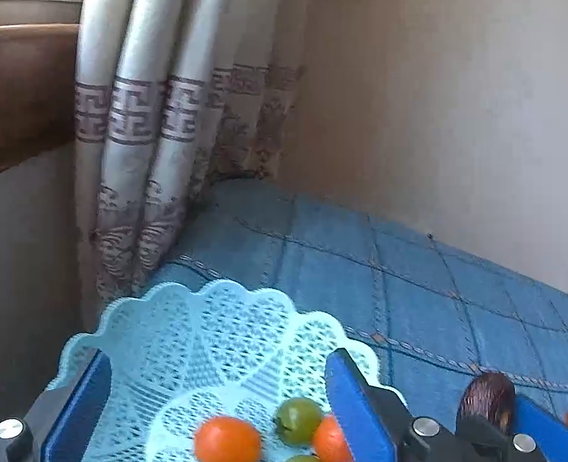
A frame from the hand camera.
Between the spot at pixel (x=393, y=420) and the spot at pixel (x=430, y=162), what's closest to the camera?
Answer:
The spot at pixel (x=393, y=420) is closest.
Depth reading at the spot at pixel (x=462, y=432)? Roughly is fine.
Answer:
Its depth is about 123 millimeters.
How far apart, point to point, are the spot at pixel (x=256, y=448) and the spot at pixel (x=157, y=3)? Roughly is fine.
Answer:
roughly 291 millimeters
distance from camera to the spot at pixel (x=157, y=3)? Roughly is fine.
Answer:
The depth is 205 millimeters.
